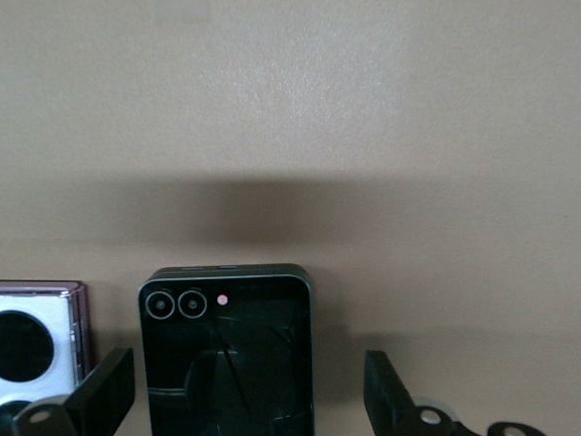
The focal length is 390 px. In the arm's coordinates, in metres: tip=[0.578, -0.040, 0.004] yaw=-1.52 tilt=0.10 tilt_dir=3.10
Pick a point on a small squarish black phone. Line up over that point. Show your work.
Small squarish black phone: at (226, 358)
Spot straight below the gripper: (250, 359)
Error right in the image ≈ -0.009 m
Error up in the image ≈ 0.005 m
Image right, in the arm's axes = (cos(yaw), sin(yaw)) = (cos(-1.52), sin(-1.52)) = (0.051, -0.999)
Image up, in the arm's axes = (-sin(yaw), cos(yaw)) = (0.999, 0.051)
Move = error right × image right + error up × image up = -0.009 × (0.051, -0.999) + 0.005 × (0.999, 0.051) = (0.005, 0.009) m
New position = tip + move = (0.578, -0.040) + (0.005, 0.009) = (0.583, -0.031) m
Distance to move = √(0.005² + 0.009²) = 0.010 m
Lined up already (within 0.02 m)? 0.010 < 0.02, so yes
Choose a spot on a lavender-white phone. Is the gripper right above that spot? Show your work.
Lavender-white phone: at (14, 354)
Spot straight below the gripper: (250, 359)
Error right in the image ≈ -0.098 m
Error up in the image ≈ 0.005 m
Image right, in the arm's axes = (cos(yaw), sin(yaw)) = (cos(-1.52), sin(-1.52)) = (0.051, -0.999)
Image up, in the arm's axes = (-sin(yaw), cos(yaw)) = (0.999, 0.051)
Move = error right × image right + error up × image up = -0.098 × (0.051, -0.999) + 0.005 × (0.999, 0.051) = (0.000, 0.098) m
New position = tip + move = (0.578, -0.040) + (0.000, 0.098) = (0.578, 0.058) m
Distance to move = √(0.000² + 0.098²) = 0.098 m
Lined up (within 0.02 m)? 0.098 ≥ 0.02, so no
